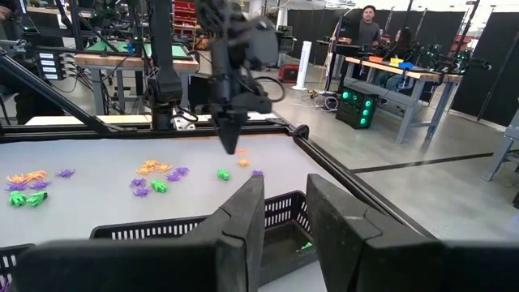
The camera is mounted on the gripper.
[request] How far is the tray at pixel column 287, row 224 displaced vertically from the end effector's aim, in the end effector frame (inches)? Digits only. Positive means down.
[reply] 9.0
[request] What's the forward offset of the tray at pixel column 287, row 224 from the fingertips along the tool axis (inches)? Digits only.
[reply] 11.0
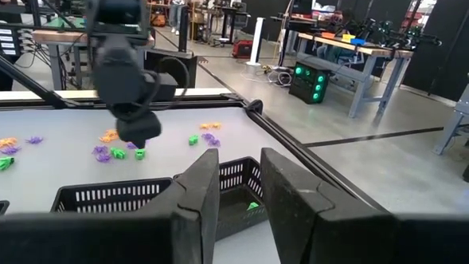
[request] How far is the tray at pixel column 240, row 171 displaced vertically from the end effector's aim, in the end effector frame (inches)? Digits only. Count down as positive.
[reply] 7.7
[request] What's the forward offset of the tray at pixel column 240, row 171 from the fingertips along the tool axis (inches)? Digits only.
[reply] 12.3
